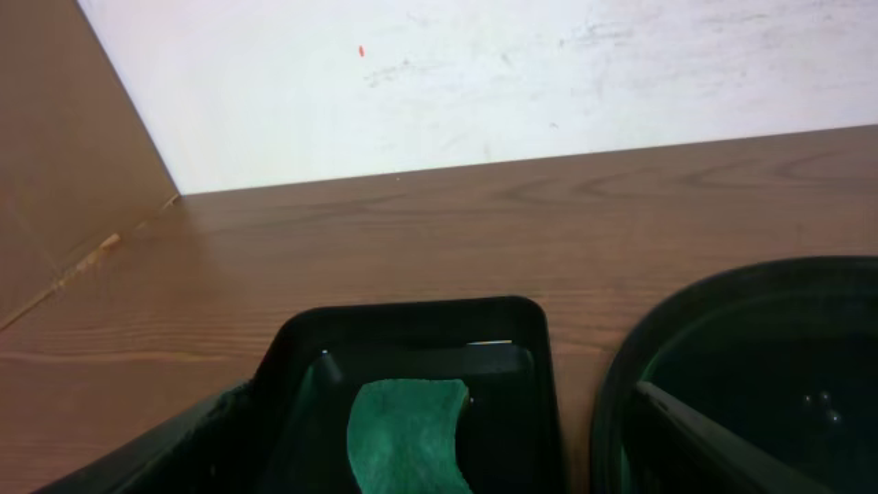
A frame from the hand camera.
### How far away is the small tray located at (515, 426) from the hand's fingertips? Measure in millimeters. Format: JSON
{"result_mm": 193}

